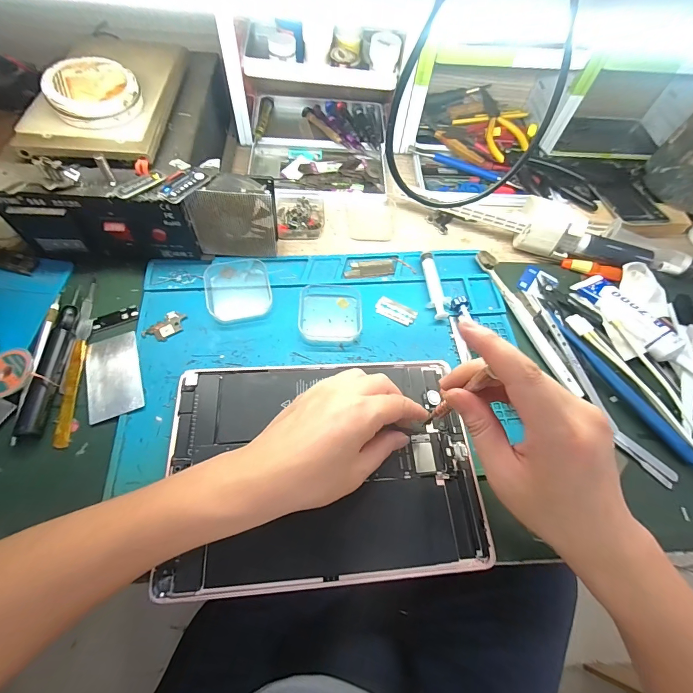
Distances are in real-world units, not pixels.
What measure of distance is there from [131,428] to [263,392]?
0.113 meters

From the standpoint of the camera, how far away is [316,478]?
0.222 metres

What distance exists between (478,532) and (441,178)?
424mm

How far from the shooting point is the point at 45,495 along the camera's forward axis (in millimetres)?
270

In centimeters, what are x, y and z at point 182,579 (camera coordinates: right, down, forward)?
(-11.6, 16.4, 24.9)

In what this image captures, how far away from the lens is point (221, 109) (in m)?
0.433

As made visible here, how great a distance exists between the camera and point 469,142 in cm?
48.5

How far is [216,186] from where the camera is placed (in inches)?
12.53

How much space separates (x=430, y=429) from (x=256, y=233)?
0.258 metres

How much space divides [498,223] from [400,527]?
1.141 ft

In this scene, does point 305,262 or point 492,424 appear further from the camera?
point 305,262

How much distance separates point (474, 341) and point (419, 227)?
0.276m

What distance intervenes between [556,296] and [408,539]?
0.302 m

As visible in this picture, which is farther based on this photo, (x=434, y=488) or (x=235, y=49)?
(x=235, y=49)

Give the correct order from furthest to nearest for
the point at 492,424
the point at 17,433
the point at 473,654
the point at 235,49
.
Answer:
the point at 473,654
the point at 235,49
the point at 17,433
the point at 492,424

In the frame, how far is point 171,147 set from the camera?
337 millimetres

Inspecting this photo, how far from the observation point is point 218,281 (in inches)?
14.51

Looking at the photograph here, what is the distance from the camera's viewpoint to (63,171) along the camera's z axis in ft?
0.967

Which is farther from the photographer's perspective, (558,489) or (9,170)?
(9,170)

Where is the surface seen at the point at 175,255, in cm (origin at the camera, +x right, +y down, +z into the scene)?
(-17.9, -9.6, 37.0)

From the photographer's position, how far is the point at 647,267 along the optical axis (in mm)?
400

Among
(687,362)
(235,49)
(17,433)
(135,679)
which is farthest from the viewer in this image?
(135,679)

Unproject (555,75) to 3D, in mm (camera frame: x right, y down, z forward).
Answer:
(282, -366, 477)
